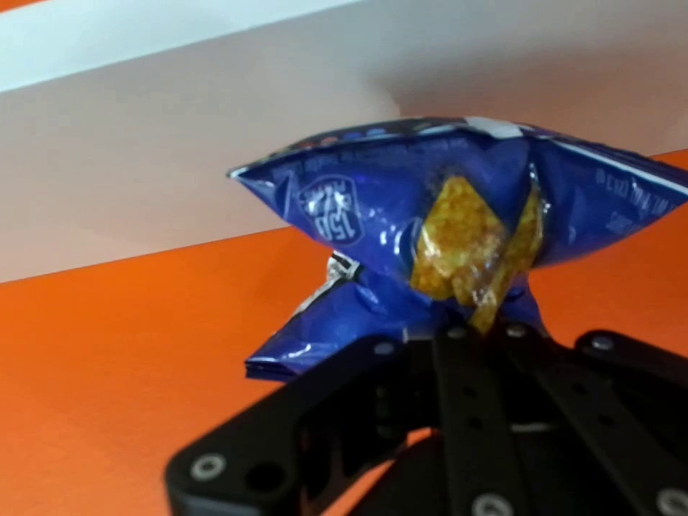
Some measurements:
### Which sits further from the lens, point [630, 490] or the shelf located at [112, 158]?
shelf located at [112, 158]

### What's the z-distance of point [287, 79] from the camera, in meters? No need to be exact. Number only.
0.17

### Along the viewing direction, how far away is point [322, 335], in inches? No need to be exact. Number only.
6

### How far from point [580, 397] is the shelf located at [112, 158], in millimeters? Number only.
177

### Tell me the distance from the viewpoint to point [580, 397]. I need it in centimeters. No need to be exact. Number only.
9

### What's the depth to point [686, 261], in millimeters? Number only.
259

